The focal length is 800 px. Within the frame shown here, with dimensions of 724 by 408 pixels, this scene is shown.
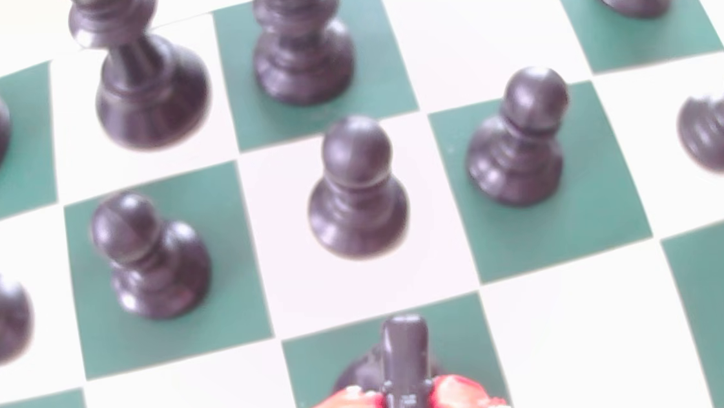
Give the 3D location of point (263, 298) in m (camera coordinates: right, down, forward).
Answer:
(-0.018, 0.017, 0.145)

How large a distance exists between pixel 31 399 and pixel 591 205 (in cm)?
11.5

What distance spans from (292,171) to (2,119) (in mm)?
66

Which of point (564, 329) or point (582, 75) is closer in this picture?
point (564, 329)

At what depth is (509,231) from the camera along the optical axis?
149mm

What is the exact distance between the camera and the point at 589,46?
16.6cm

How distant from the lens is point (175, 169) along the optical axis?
0.511ft

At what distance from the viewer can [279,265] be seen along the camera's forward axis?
0.484ft

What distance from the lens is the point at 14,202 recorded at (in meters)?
0.154

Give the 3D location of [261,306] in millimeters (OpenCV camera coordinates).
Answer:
(-18, 19, 144)

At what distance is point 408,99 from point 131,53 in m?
0.056

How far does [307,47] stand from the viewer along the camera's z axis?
0.492ft

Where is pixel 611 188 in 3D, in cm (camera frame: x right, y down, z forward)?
(5.0, -0.3, 15.2)

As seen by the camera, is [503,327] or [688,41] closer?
[503,327]

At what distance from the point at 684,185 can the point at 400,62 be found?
65 mm

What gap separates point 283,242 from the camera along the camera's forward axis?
14.9 centimetres

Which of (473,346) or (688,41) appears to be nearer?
(473,346)

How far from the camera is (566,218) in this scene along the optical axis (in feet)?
0.493

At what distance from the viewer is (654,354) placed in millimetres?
139

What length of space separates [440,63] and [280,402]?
0.076 metres

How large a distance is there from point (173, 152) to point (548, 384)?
8.6 cm
